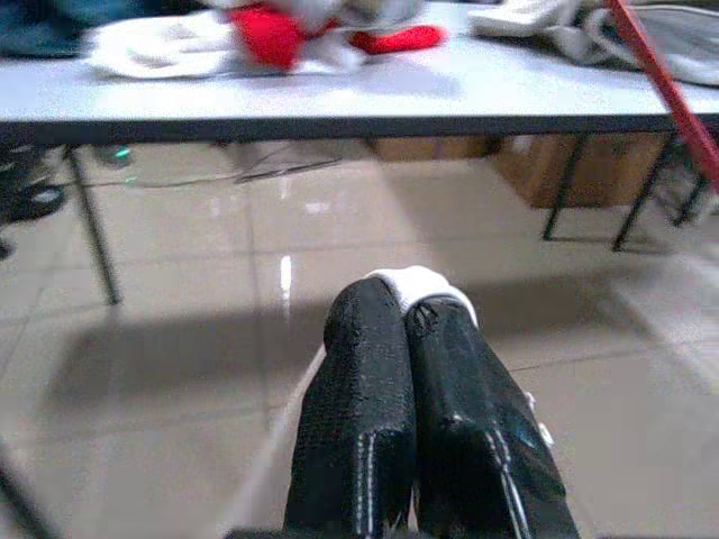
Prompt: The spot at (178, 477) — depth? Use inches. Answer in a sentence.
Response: From the lens, the spot at (178, 477) is about 33.0 in away.

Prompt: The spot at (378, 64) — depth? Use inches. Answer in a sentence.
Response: From the lens, the spot at (378, 64) is about 18.4 in away.

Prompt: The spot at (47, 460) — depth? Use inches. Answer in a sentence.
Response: From the lens, the spot at (47, 460) is about 33.0 in away.

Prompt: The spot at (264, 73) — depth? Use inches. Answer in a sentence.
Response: From the lens, the spot at (264, 73) is about 16.6 in away.

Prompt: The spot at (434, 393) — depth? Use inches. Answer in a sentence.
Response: From the lens, the spot at (434, 393) is about 2.5 in away.

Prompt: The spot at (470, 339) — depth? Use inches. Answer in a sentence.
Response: From the lens, the spot at (470, 339) is about 2.8 in away.

